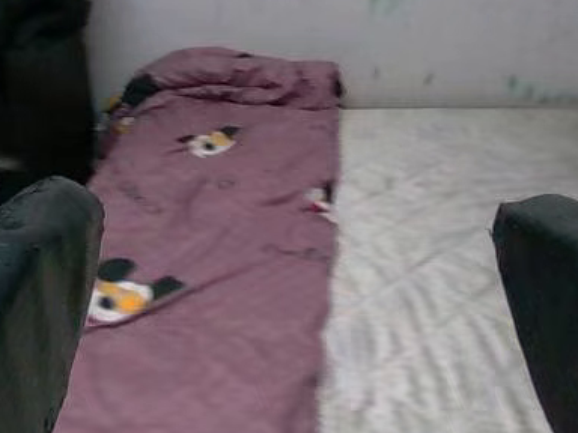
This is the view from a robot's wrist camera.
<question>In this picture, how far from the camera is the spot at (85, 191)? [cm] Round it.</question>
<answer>10 centimeters</answer>
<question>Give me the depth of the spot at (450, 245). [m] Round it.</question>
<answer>0.92 meters</answer>
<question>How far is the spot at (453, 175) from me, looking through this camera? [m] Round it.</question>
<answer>1.12 meters</answer>
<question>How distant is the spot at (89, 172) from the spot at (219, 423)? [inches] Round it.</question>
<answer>39 inches</answer>
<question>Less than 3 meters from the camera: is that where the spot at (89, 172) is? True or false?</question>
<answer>true</answer>
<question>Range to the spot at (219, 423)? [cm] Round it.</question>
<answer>60 centimeters</answer>
